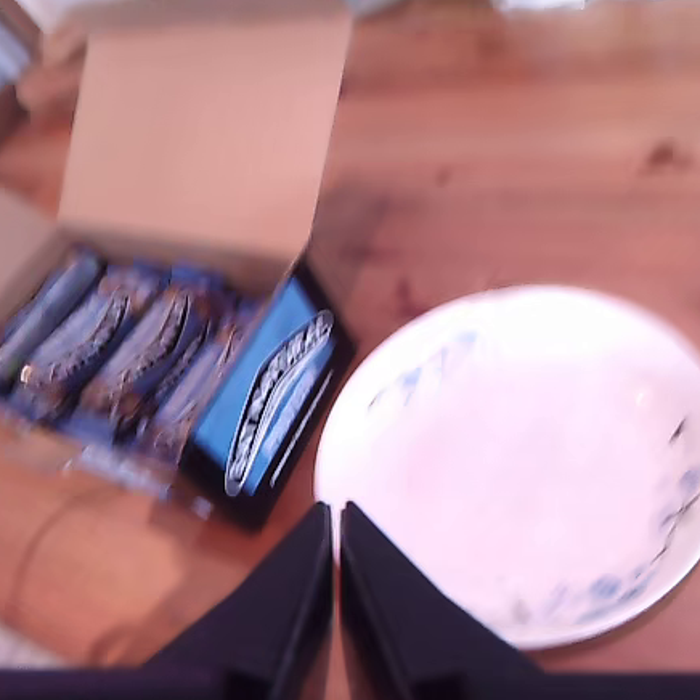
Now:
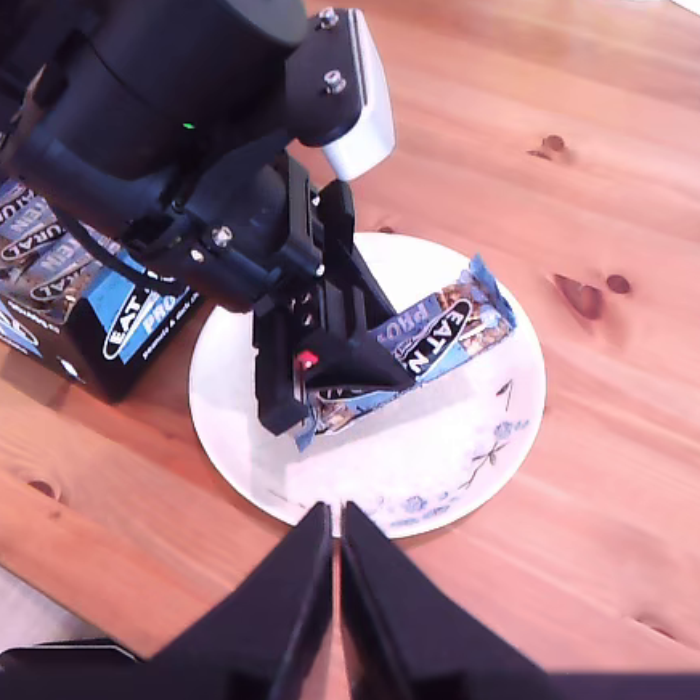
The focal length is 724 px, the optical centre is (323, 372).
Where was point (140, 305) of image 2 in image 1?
[256, 426]
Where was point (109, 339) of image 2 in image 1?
[229, 473]
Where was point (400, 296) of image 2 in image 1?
[531, 360]
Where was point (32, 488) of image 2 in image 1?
hidden
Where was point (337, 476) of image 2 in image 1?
[504, 570]
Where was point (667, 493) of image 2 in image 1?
out of view
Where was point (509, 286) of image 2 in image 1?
[658, 312]
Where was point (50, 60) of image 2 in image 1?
moved
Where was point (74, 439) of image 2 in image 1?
[223, 580]
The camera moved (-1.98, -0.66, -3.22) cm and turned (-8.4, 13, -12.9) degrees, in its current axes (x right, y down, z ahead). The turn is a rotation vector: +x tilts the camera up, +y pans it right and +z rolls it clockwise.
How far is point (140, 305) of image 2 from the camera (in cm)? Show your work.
In image 1: (256, 426)
Lens distortion: small
Corrected for the turn = (256, 426) rotated by (8.4, -13, 12.9) degrees = (86, 284)
Parallax in x = 86 - 140 = -54 px
Pixels from centre = 86 - 323 = -237 px
Depth = (focal length * move right - pixels from centre * move ahead) / parallax = (724 * (-1.98) - (-237) * (-3.22)) / (-54) = (-1433.52 - 763.14) / (-54) = -2196.66 / (-54) = 40.7 cm
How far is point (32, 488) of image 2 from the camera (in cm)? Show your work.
In image 1: hidden, so can't triangulate
Estimated depth ≈ 41.1 cm
